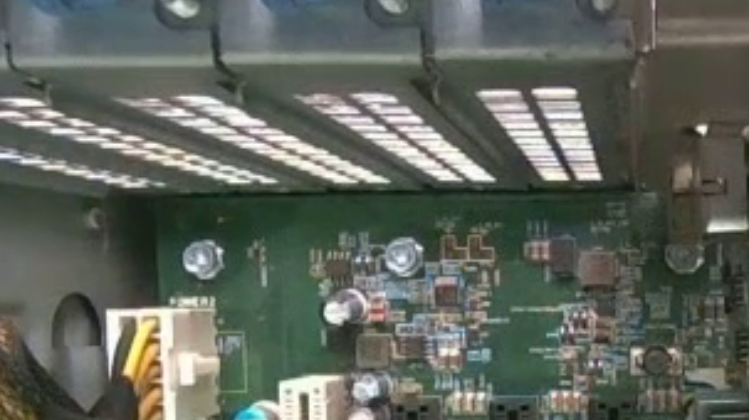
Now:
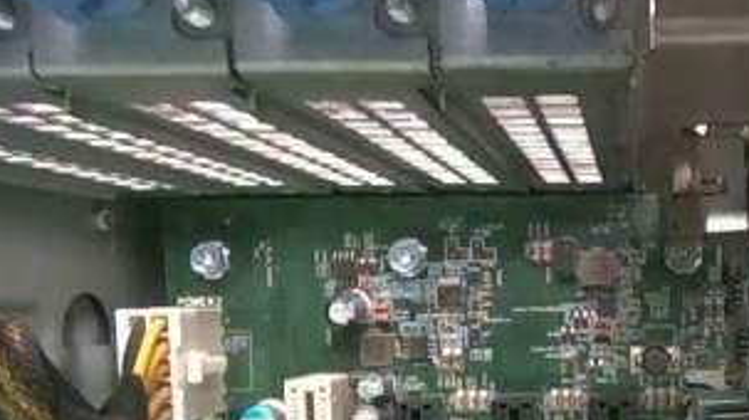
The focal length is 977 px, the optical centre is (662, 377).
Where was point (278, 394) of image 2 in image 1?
[272, 395]
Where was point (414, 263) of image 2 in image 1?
[410, 262]
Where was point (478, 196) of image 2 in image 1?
[475, 194]
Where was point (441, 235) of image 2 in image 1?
[438, 234]
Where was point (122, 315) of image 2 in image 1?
[113, 315]
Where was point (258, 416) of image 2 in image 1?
[252, 418]
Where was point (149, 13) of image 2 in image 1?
[131, 2]
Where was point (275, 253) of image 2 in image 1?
[269, 252]
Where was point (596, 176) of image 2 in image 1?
[596, 174]
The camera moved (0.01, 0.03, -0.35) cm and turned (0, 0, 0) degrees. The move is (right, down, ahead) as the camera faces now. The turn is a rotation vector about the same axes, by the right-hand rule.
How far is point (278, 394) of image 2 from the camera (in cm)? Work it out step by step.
Same point in image 1: (272, 395)
Lens distortion: small
Corrected for the turn = (272, 395) rotated by (0, 0, 0) degrees = (272, 395)
Shift in x = 272 - 278 = -6 px, too small to triangulate
Estimated depth ≈ 20.8 cm
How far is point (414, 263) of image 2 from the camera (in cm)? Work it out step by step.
Same point in image 1: (410, 262)
Lens distortion: small
Corrected for the turn = (410, 262) rotated by (0, 0, 0) degrees = (410, 262)
Shift in x = 410 - 414 = -4 px, too small to triangulate
Estimated depth ≈ 20.7 cm
